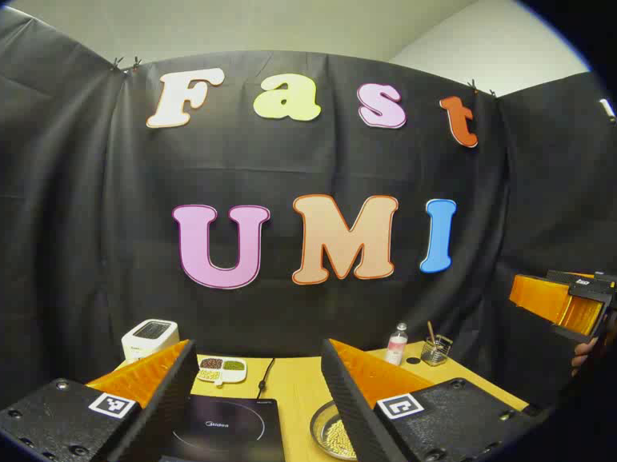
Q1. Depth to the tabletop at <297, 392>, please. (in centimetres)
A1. 55.5 cm

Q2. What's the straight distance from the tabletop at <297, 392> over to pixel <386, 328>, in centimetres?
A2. 41.5 cm

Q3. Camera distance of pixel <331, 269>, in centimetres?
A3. 78.2 cm

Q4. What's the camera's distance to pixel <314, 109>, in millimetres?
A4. 778 mm

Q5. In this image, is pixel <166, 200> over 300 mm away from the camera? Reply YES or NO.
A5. YES

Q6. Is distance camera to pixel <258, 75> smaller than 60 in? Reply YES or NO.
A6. YES

